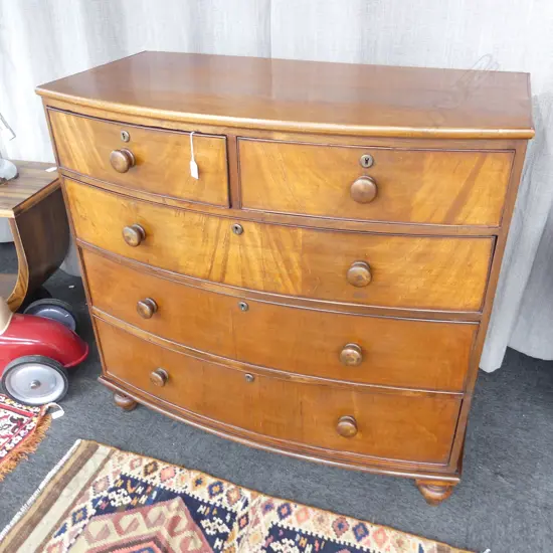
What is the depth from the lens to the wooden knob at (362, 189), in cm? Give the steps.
Edge pixels: (363, 175), (364, 204)
Physical span parallel to the image plane ~ 5.5 cm
Span in the image = sqrt((364 - 363)**2 + (204 - 175)**2) = 29 px
Focal length ~ 640 px
Distance from the camera = focal length * physical span / span in the image = 640 * 5.5 / 29 = 121.4 cm
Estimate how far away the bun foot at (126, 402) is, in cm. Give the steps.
Edge pixels: (113, 396), (136, 407)
Physical span parallel to the image plane ~ 7.7 cm
Span in the image = sqrt((136 - 113)**2 + (407 - 396)**2) = 25 px
Distance from the camera = focal length * physical span / span in the image = 640 * 7.7 / 25 = 197.1 cm
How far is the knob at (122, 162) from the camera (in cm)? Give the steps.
Edge pixels: (109, 160), (135, 160)
Physical span parallel to the image plane ~ 5.6 cm
Span in the image = 135 - 109 = 26 px
Distance from the camera = focal length * physical span / span in the image = 640 * 5.6 / 26 = 137.8 cm
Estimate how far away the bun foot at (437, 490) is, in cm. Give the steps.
Edge pixels: (415, 484), (454, 486)
Physical span parallel to the image plane ~ 9.8 cm
Span in the image = sqrt((454 - 415)**2 + (486 - 484)**2) = 39 px
Distance from the camera = focal length * physical span / span in the image = 640 * 9.8 / 39 = 160.8 cm
